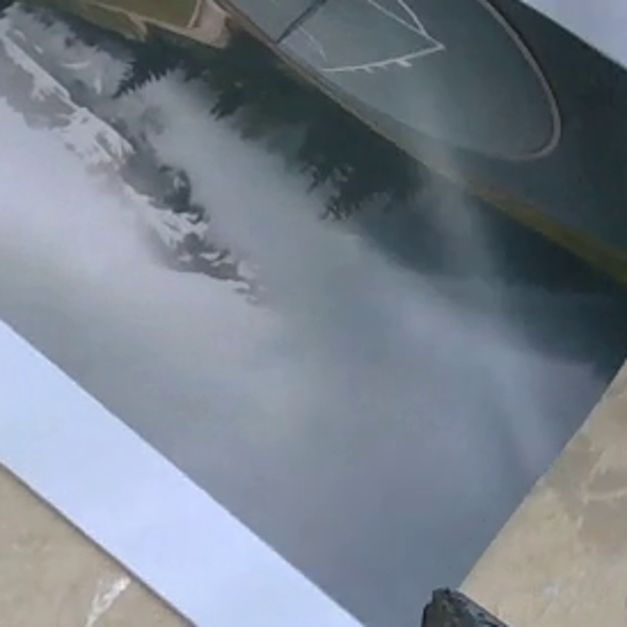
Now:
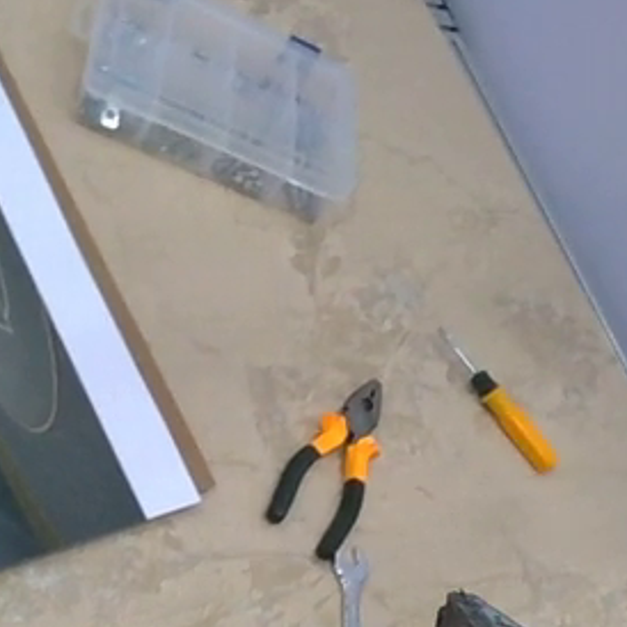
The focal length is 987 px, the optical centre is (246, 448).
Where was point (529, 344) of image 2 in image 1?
out of view
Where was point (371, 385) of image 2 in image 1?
out of view
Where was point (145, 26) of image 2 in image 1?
out of view
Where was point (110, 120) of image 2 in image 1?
out of view
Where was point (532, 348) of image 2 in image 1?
out of view
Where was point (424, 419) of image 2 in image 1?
out of view
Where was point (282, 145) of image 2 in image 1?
out of view
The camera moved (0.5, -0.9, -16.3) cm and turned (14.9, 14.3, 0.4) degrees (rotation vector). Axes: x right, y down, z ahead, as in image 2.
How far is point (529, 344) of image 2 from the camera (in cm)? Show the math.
Match in image 1: out of view, so can't triangulate
Estimated depth: about 79.3 cm
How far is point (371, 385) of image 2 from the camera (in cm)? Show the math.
Match in image 1: out of view, so can't triangulate
Estimated depth: about 66.8 cm
